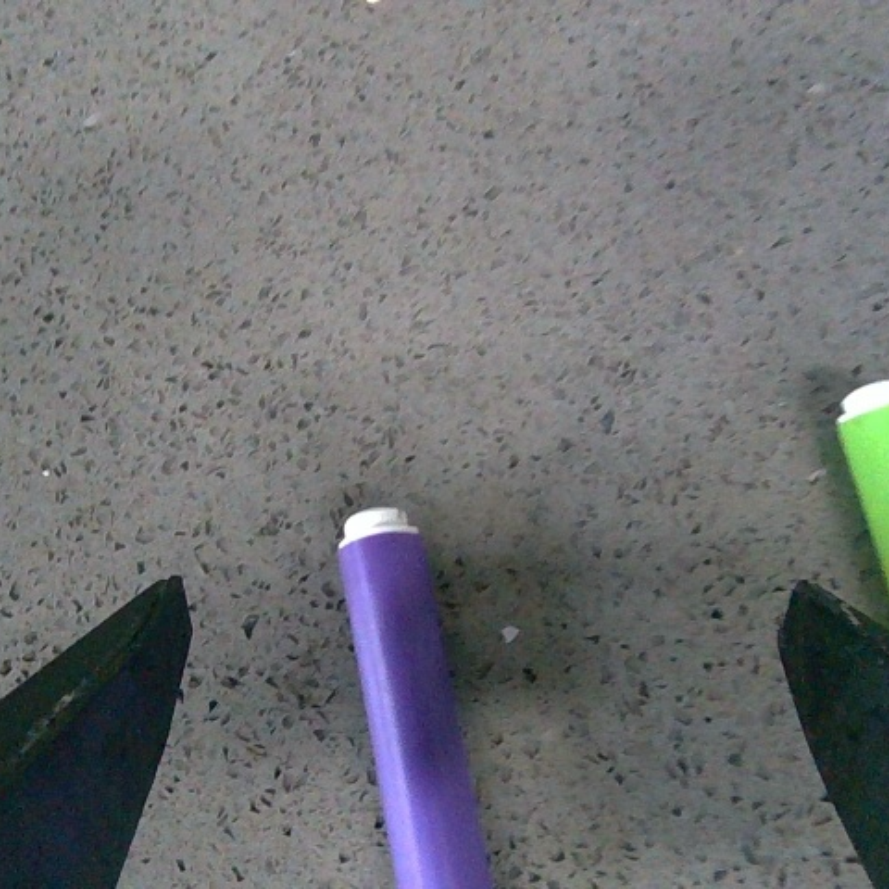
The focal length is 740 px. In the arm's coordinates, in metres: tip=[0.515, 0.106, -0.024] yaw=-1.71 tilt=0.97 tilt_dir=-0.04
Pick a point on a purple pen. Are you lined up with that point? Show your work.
Purple pen: pixel (428, 795)
Where the gripper would land if lowered straight down: (484, 657)
Offset right in the image ≈ -0.009 m
Offset up in the image ≈ -0.023 m
Image right, in the arm's axes = (cos(yaw), sin(yaw)) = (cos(-1.71), sin(-1.71)) = (-0.139, -0.990)
Image up, in the arm's axes = (-sin(yaw), cos(yaw)) = (0.990, -0.139)
Move = offset right × image right + offset up × image up = -0.009 × (-0.139, -0.990) + (-0.023) × (0.990, -0.139) = (-0.022, 0.012) m
Target = tip + move = (0.515, 0.106) + (-0.022, 0.012) = (0.493, 0.118) m
Length of the move = √((-0.022)² + 0.012²) = 0.025 m
Lined up (within 0.02 m)? 0.025 ≥ 0.02, so no
